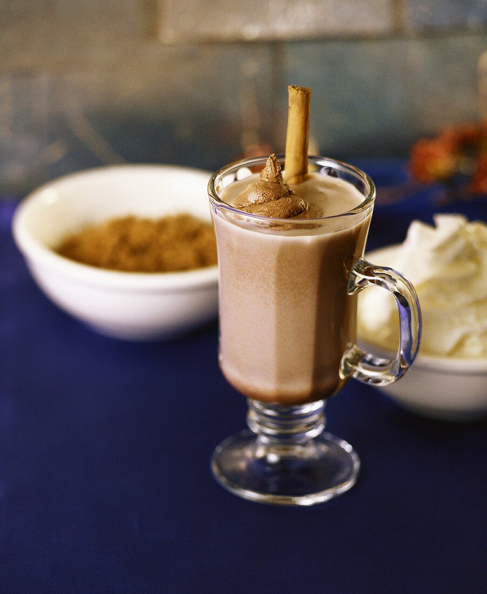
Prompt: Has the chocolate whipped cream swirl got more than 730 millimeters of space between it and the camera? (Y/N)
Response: N

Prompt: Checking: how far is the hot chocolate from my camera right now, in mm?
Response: 482

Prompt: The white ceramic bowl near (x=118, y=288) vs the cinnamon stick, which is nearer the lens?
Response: cinnamon stick

